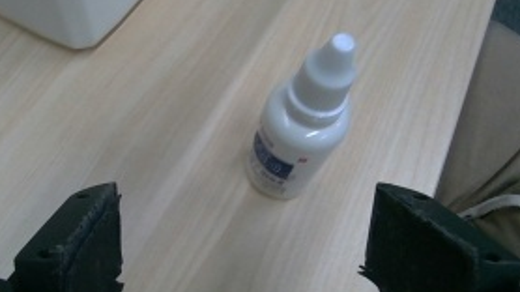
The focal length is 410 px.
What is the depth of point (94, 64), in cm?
20.6
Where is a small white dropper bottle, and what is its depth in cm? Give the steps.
Location: (300, 122)
Opposite edges: (276, 90), (341, 141)
Size in pixels = √((341 - 276)² + (141 - 90)²) = 83 px
True size ≈ 2.9 cm
Distance = focal length · true size / size in pixels = 410 · 2.9 / 83 = 14.3 cm
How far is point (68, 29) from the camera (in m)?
0.187
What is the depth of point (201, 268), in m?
0.172
